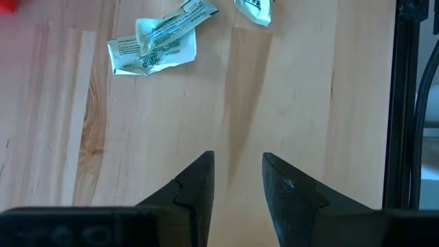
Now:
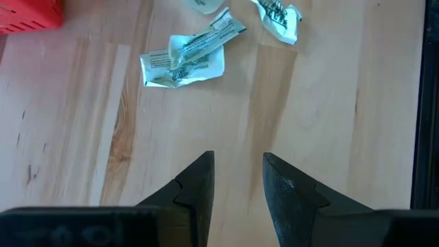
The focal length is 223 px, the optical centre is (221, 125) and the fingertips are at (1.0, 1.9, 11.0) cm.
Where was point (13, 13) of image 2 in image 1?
out of view
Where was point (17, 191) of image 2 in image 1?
out of view
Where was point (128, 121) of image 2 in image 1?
[98, 111]
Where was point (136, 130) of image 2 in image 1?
[108, 120]
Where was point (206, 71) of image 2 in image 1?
[178, 56]
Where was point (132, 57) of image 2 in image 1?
[99, 44]
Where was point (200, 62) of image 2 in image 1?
[171, 47]
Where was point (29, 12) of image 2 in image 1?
out of view
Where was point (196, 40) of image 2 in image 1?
[166, 24]
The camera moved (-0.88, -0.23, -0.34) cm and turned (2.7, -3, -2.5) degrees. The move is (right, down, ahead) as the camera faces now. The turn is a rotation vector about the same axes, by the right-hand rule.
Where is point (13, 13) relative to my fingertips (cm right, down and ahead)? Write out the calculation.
Match in image 1: out of view, so can't triangulate
Depth ≈ 13.8 cm
Right of the camera = (x - centre x) · depth / focal length = (13 - 221) · 13.8 / 223 = -12.9 cm
Down from the camera = (y - centre y) · depth / focal length = (13 - 125) · 13.8 / 223 = -6.9 cm
From the fingertips = (right, down, depth) - fingertips = (-12.9, -6.9, 13.8) - (1.0, 1.9, 11.0) = (-13.9, -8.8, 2.8) cm
If I closed now, would that point be between the fingertips? no
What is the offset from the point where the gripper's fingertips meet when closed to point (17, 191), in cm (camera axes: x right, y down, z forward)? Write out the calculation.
Match in image 1: out of view, so can't triangulate
Depth ≈ 15.0 cm
Right of the camera ≈ -13.9 cm
Down from the camera ≈ 4.5 cm
From the fingertips = (right, down, depth) - fingertips = (-13.9, 4.5, 15.0) - (1.0, 1.9, 11.0) = (-14.9, 2.6, 4.0) cm
If I closed now, would that point be between the fingertips? no
